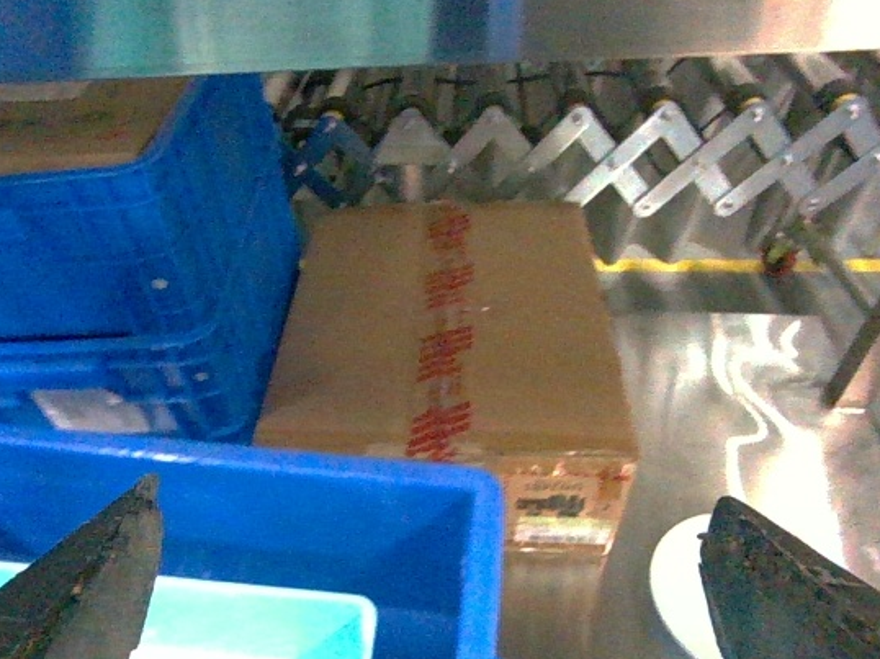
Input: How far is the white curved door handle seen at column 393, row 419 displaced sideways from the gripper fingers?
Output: White curved door handle not visible.
Input: How far to the left or right of where the gripper is pointing is the tub seen at column 246, row 640?
Output: 105 millimeters to the left.
